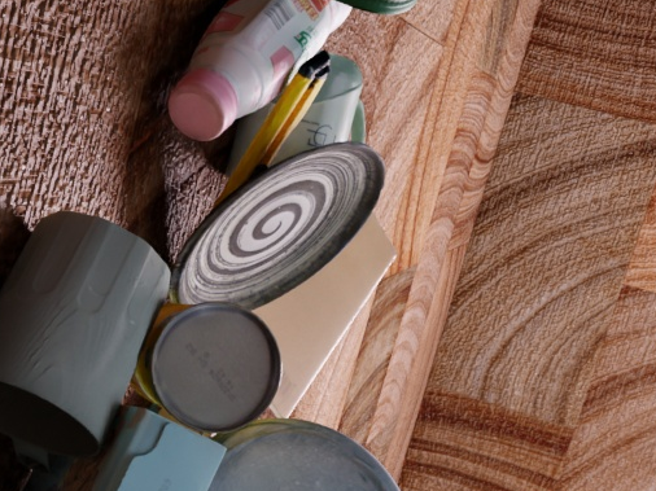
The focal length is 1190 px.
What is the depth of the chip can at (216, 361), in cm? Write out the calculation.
Opposite edges: (135, 370), (281, 370)
True size across the view ≈ 8.8 cm
Size in pixels = 281 - 135 = 146 px
Distance = focal length × true size / size in pixels = 1190 × 8.8 / 146 = 71.7 cm
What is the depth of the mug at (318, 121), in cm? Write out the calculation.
Opposite edges: (227, 173), (357, 63)
True size across the view ≈ 12.9 cm
Size in pixels = √((357 - 227)² + (173 - 63)²) = 170 px
Distance = focal length × true size / size in pixels = 1190 × 12.9 / 170 = 90.3 cm
